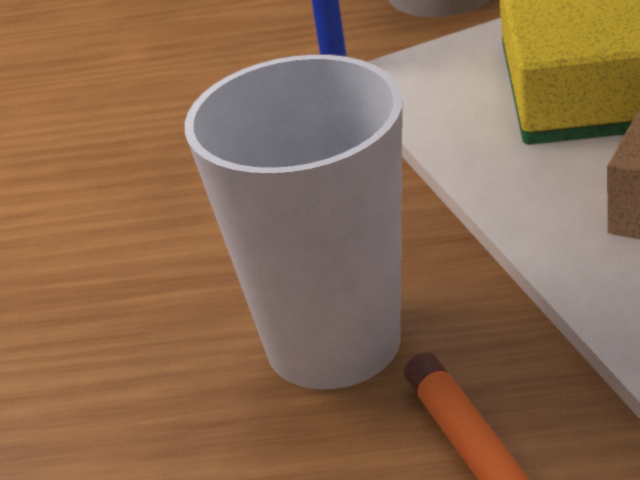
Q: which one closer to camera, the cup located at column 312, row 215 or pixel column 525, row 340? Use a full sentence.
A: Of pixel column 525, row 340 and the cup located at column 312, row 215, the one nearer the lens is the cup located at column 312, row 215.
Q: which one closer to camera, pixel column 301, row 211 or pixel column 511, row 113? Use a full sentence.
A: Of pixel column 511, row 113 and pixel column 301, row 211, the one nearer the lens is pixel column 301, row 211.
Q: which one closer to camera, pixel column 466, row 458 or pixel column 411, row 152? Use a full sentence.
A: Of pixel column 411, row 152 and pixel column 466, row 458, the one nearer the lens is pixel column 466, row 458.
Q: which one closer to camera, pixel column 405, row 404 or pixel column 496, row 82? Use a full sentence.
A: Of pixel column 496, row 82 and pixel column 405, row 404, the one nearer the lens is pixel column 405, row 404.
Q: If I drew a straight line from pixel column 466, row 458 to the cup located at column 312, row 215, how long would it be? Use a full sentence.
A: Pixel column 466, row 458 and the cup located at column 312, row 215 are 3.8in apart.
